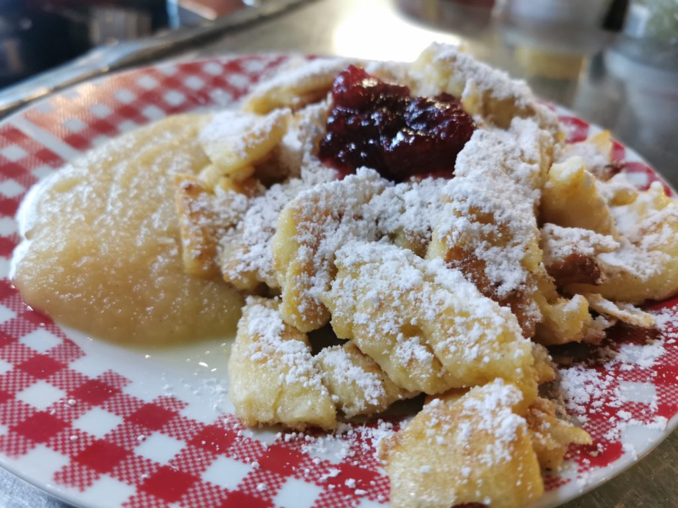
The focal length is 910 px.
Please tell me how long the red berry jam at pixel column 392, row 129 is. No need to be exact. 5 cm
Please tell me how long the caramelized pancake piece at pixel column 424, row 321 is. No need to be exact. 7 cm
Give your best guess for how wide the caramelized pancake piece at pixel column 424, row 321 is. No need to be exact. 4 cm
Give me the range from the camera to the red berry jam at pixel column 392, row 129. No need to be exact. 35 cm
Based on this photo, what's the distance between the caramelized pancake piece at pixel column 424, row 321 and the red berry jam at pixel column 392, row 129? No need to be exact. 9 cm
Find the depth of the caramelized pancake piece at pixel column 424, row 321. No need to be exact. 28 cm
